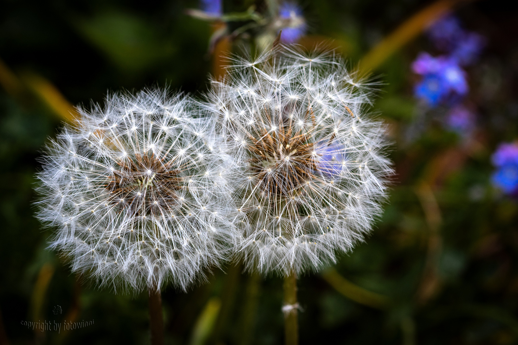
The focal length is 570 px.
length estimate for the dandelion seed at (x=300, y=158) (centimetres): 4.2
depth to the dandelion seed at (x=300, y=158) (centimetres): 10.5
